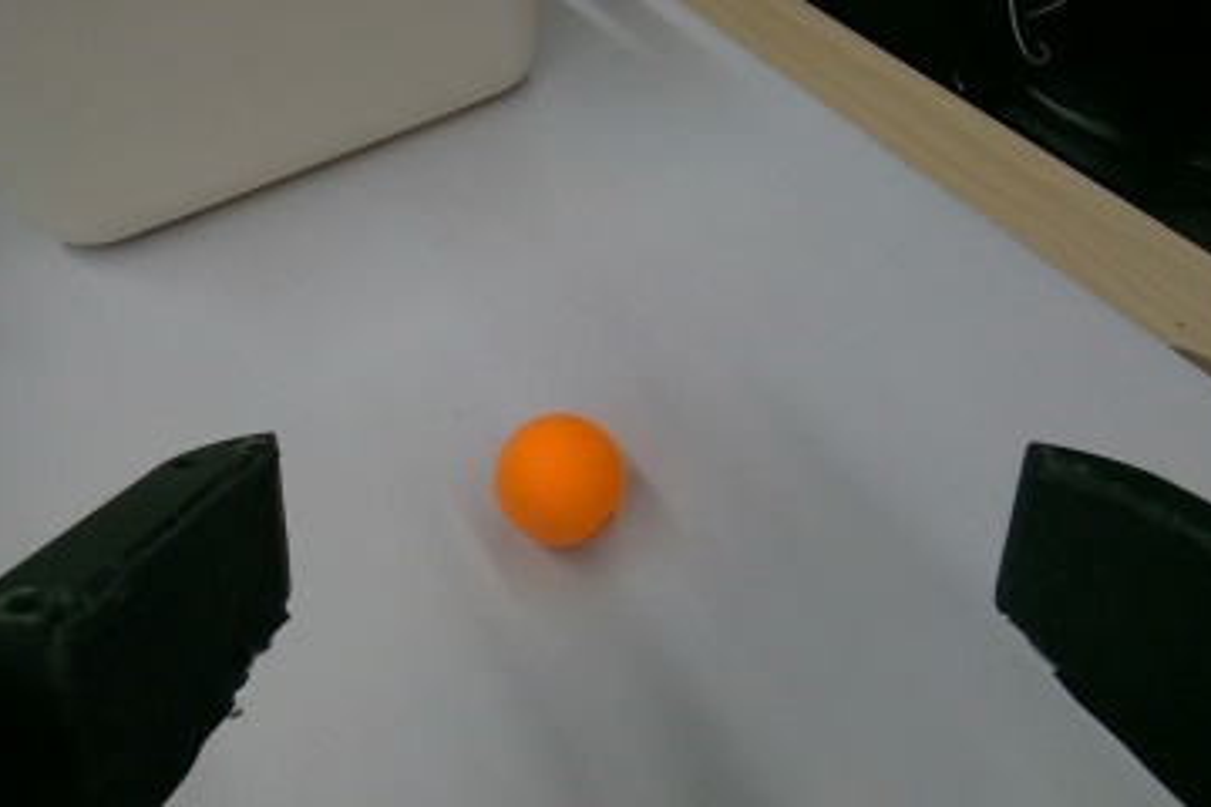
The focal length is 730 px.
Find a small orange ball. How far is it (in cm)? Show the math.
Pixel: (560, 472)
Edge pixels: (514, 433), (605, 524)
Size in the image = sqrt((605 - 514)**2 + (524 - 433)**2) = 129 px
Real size ~ 3.7 cm
Distance = focal length * real size / size in the image = 730 * 3.7 / 129 = 20.9 cm
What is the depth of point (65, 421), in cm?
25.8
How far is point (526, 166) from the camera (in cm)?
33.7
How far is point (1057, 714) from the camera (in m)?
0.205
